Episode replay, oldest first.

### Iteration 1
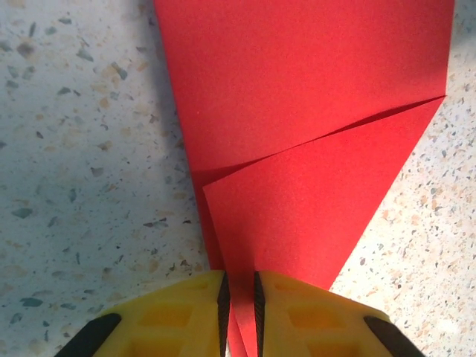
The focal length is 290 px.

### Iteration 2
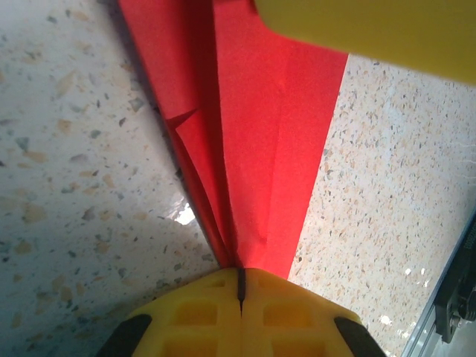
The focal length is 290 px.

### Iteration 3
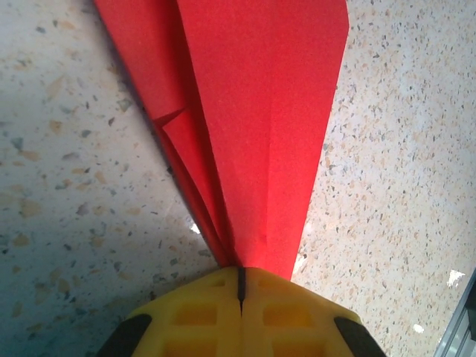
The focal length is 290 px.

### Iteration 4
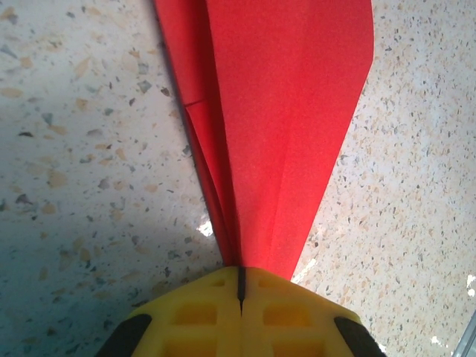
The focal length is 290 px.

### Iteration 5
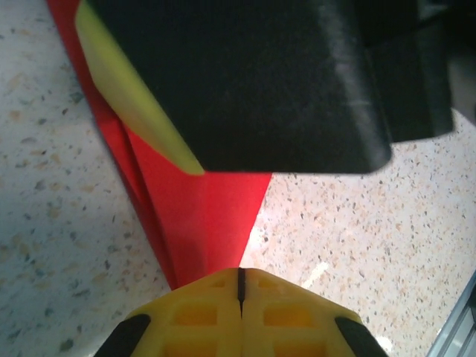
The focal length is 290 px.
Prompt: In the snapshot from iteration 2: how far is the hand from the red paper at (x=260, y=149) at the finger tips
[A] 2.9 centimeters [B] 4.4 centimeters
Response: B

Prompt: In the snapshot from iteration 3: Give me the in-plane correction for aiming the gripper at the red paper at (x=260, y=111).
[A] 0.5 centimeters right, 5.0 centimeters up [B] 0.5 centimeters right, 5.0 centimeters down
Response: A

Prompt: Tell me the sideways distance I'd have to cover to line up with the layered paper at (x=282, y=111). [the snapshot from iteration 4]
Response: 1.3 centimeters right

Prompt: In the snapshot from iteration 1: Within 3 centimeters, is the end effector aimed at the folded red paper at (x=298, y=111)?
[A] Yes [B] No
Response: B

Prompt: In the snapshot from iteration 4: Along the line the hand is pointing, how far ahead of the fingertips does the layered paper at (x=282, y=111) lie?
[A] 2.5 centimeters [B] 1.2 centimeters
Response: A

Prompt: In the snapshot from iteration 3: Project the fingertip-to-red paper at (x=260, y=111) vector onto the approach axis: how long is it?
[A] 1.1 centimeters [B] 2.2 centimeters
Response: B

